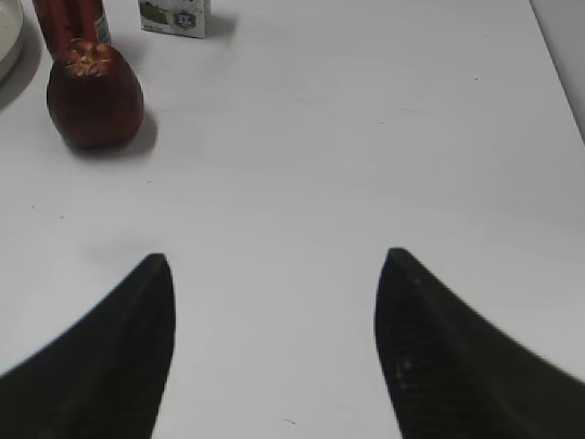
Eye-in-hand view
Operator: What's the distance from my viewpoint to the point at column 256, row 227?
Robot: 41.0cm
Operator: How far into the scene is the dark red fruit seen at column 94, row 93, counting from the camera?
Robot: 38.9cm
Operator: Camera distance of the point at column 173, row 437?
Robot: 32.7cm
Operator: Give the 3D distance separating the point at column 230, row 91 and the dark red fruit seen at column 94, row 93.
Robot: 14.1cm
Operator: Find the real distance, not the image one, between the point at column 407, row 65 and the point at column 291, row 151.
Robot: 16.8cm
